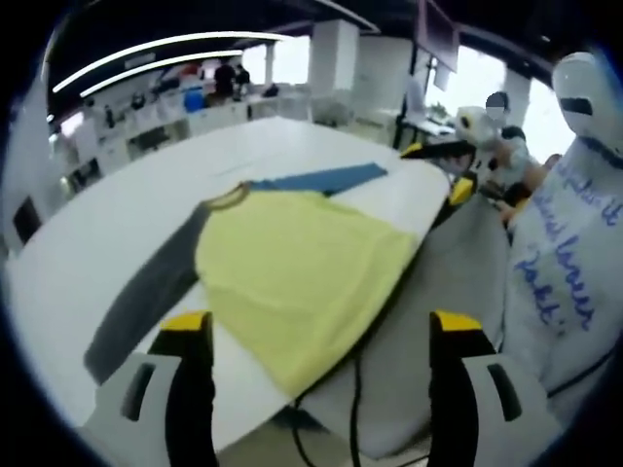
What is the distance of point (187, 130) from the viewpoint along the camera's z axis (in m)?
1.896

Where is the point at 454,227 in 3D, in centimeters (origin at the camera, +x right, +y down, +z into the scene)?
(27.6, -0.2, 36.2)

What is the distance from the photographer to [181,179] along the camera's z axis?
1.792 ft

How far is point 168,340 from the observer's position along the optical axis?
0.064 m

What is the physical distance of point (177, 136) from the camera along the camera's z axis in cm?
223.8

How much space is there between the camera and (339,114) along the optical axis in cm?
331.2

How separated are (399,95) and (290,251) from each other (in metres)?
4.965

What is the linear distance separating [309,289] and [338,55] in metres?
4.643

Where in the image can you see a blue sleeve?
[317,179]

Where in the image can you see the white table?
(107,223)

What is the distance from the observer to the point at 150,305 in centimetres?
23.6

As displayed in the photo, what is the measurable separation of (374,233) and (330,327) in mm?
224

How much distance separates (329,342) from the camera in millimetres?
242

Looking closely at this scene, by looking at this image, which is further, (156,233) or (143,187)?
(143,187)

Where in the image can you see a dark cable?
(357,389)

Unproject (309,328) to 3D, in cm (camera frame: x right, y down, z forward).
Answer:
(-1.4, 13.5, 25.6)

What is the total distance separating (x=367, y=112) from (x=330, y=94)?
139.7 centimetres

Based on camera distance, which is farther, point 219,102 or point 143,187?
point 219,102

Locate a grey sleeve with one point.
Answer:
[147,302]

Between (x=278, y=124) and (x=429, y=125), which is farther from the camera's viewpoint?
(x=278, y=124)

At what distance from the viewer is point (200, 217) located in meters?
0.409
